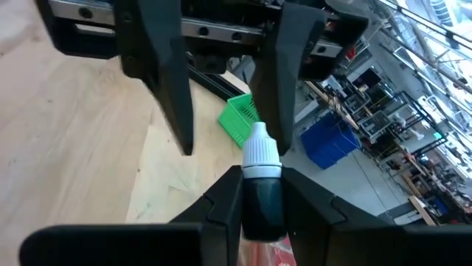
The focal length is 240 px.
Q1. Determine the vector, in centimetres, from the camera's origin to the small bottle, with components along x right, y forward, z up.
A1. 1.0, 9.1, -2.7

